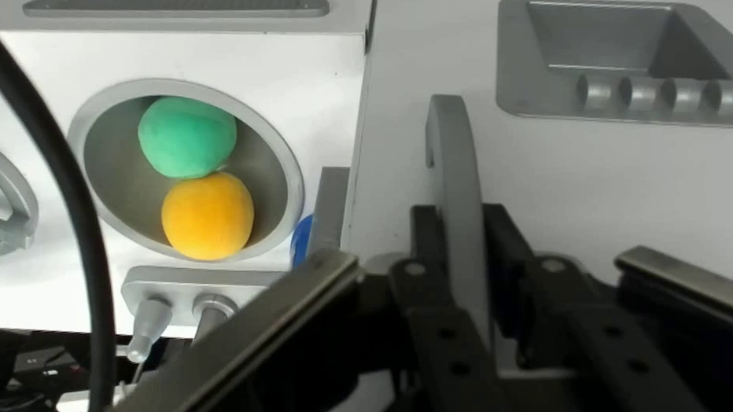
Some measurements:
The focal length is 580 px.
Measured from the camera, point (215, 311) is 45cm away.
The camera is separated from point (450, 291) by 12cm.
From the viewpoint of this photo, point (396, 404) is 9cm away.
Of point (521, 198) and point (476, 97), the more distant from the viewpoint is point (476, 97).
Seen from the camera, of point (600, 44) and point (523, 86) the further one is point (600, 44).
